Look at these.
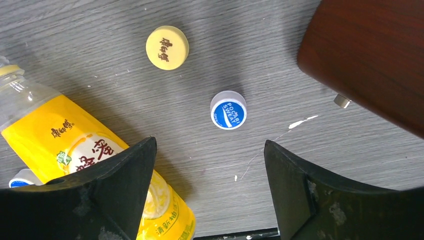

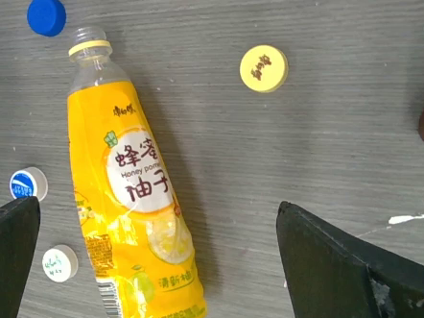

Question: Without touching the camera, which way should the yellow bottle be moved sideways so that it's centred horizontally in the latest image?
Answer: Right.

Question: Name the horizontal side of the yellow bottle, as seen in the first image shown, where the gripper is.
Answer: Right.

